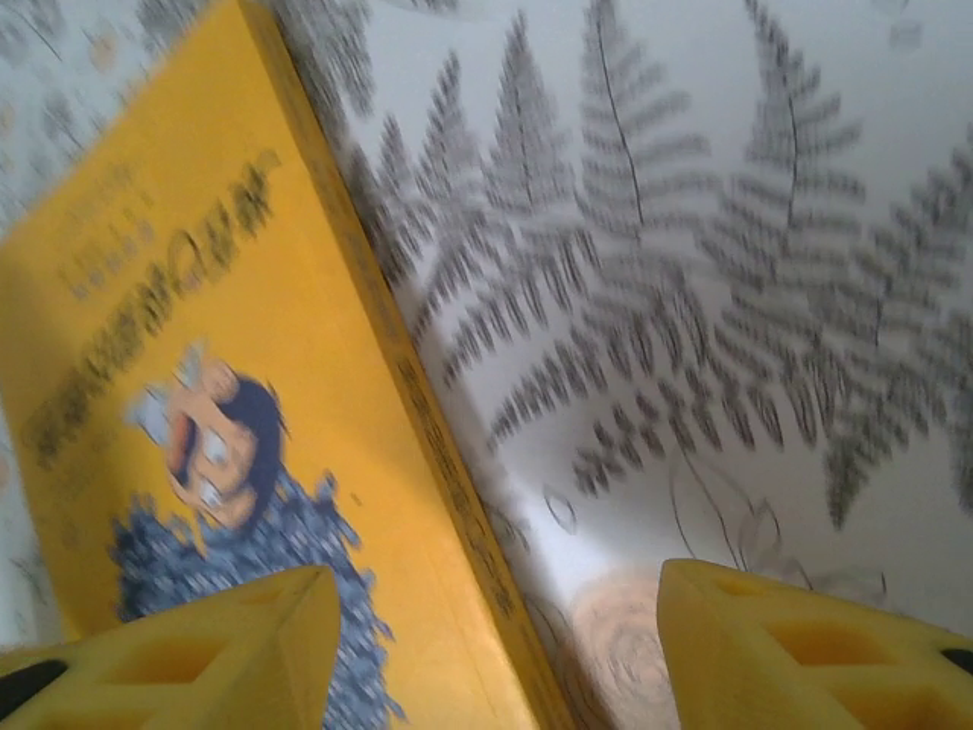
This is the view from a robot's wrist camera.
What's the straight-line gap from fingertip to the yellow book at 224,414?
Approx. 9.3 centimetres.
